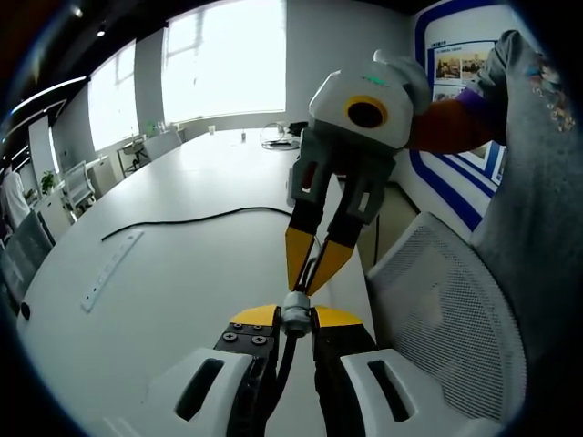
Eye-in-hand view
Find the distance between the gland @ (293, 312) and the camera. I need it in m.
0.110 m
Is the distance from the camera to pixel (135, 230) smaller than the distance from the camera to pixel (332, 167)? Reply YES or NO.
NO
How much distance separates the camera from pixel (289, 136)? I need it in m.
1.379 m
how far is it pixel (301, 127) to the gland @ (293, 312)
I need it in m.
1.518 m
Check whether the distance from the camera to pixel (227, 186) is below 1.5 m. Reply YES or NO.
YES
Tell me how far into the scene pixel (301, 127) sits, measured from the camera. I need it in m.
1.406 m
